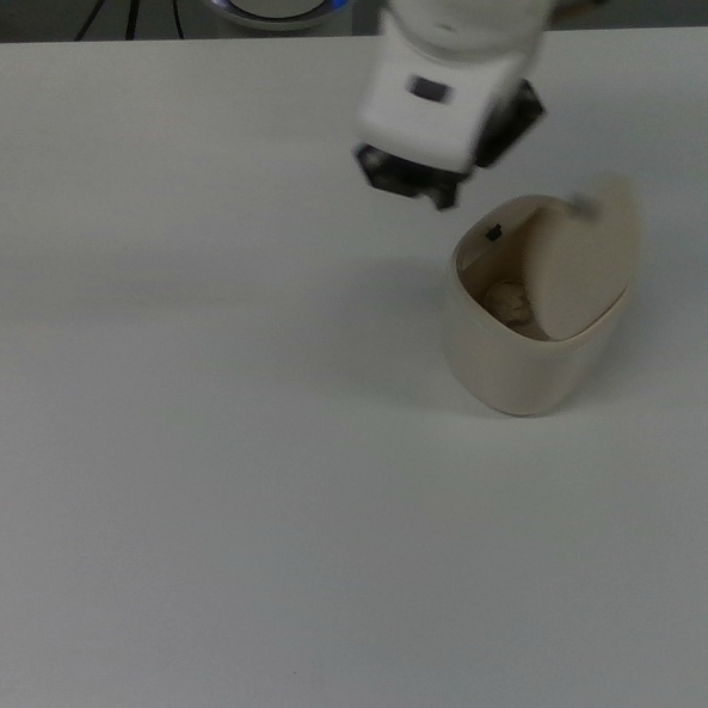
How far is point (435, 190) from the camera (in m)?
0.74
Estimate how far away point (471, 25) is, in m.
0.53
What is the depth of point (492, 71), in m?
0.55
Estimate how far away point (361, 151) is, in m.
0.69
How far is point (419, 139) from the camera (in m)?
0.56
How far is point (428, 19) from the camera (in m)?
0.53
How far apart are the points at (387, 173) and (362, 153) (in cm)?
2.1
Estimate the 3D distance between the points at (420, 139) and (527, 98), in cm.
16.7
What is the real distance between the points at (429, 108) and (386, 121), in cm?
2.3
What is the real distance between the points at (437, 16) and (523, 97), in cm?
17.5
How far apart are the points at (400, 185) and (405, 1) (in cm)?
17.6
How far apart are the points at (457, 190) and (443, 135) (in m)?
0.20
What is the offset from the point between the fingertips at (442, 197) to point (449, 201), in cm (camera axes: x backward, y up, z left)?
1.5, -0.6, -0.4
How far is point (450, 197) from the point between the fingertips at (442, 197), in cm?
1.9
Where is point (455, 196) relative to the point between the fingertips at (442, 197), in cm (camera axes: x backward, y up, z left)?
2.1, -0.4, -0.8
